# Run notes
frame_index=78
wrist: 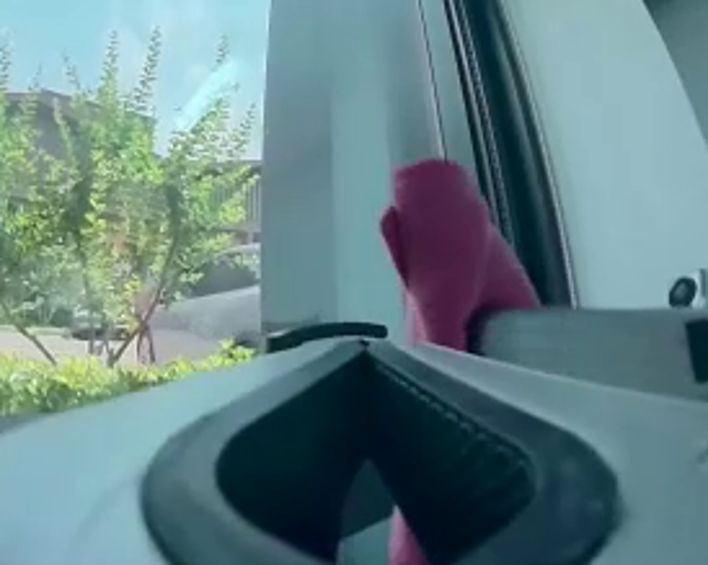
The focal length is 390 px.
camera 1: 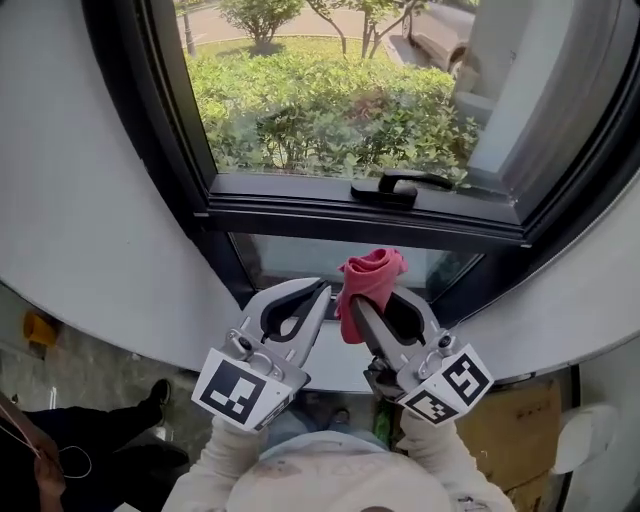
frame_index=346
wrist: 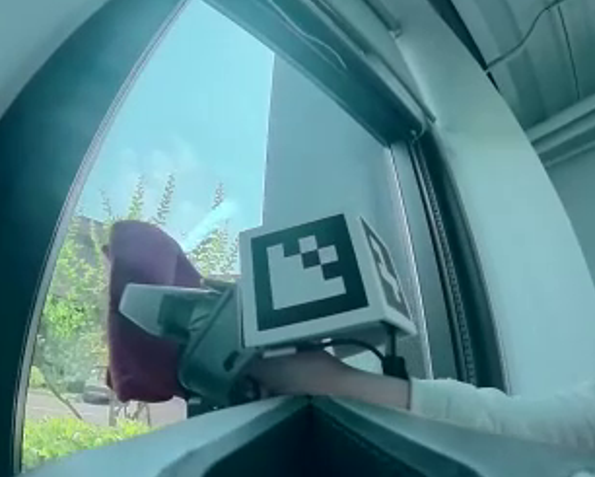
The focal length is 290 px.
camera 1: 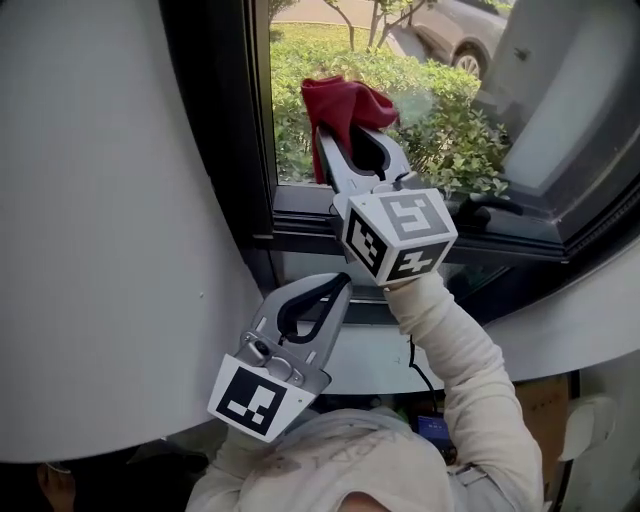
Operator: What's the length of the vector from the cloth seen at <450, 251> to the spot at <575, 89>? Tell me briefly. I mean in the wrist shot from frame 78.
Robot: ~55.3 cm
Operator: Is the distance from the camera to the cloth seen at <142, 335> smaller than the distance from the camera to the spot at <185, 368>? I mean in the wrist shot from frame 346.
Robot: no
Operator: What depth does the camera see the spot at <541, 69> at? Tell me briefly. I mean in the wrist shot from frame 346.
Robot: It's about 146.6 cm away.
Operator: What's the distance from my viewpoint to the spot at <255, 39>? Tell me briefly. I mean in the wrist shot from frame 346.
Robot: I'd estimate 61.1 cm.
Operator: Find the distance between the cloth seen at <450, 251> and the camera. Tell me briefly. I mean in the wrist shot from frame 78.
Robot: Looks like 12.6 cm.
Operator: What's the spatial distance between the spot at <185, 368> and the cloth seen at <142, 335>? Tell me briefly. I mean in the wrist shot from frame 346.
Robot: That's roughly 6.4 cm.
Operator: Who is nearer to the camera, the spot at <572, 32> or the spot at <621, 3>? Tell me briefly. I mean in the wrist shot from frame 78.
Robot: The spot at <621, 3>, I think.
